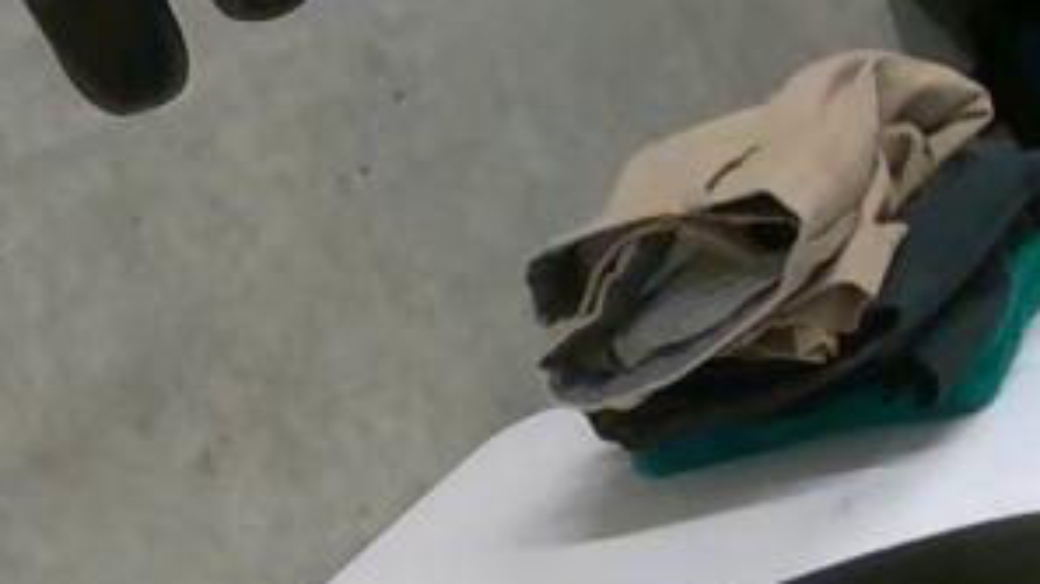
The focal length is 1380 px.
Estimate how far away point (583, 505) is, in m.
0.76
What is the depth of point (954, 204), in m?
0.64
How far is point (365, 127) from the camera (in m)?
0.96
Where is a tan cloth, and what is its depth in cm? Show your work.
Position in the image: (747, 229)
Edge pixels: (558, 341), (973, 137)
Apparent size = sqrt((973 - 558)^2 + (341 - 137)^2) = 462 px
True size: about 22.4 cm
Depth = focal length * true size / apparent size = 1380 * 22.4 / 462 = 66.9 cm
